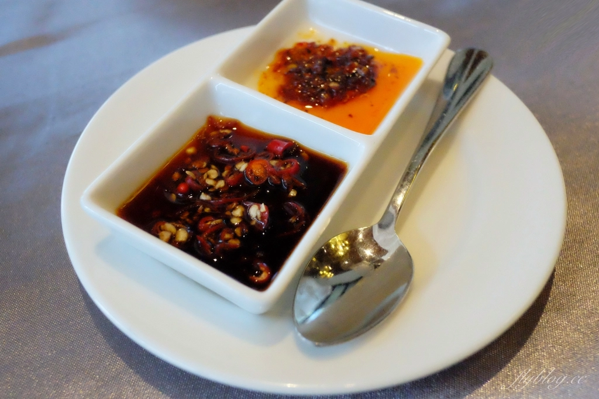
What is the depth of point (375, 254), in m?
0.148
